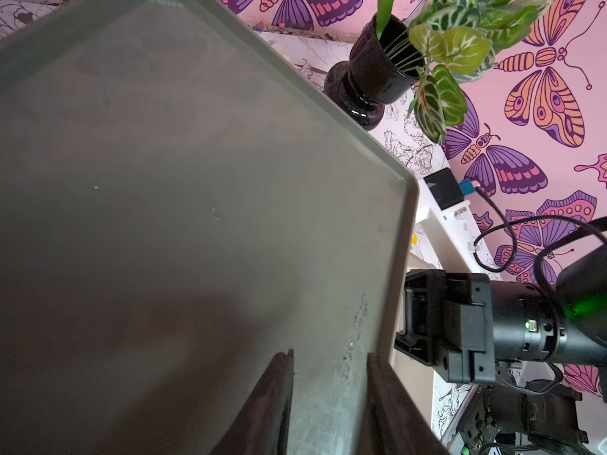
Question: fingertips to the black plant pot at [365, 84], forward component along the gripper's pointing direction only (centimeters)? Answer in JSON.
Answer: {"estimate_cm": 31.4}

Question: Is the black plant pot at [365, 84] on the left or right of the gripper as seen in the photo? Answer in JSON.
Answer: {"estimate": "right"}

